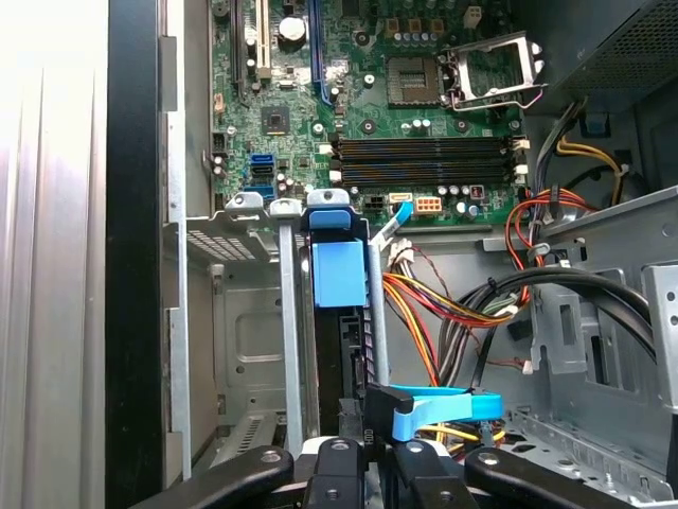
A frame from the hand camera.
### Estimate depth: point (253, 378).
31.1 centimetres

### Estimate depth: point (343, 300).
17.0 centimetres

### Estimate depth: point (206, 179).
29.4 centimetres

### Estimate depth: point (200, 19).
30.6 centimetres

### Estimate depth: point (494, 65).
33.7 centimetres

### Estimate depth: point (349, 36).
33.6 centimetres

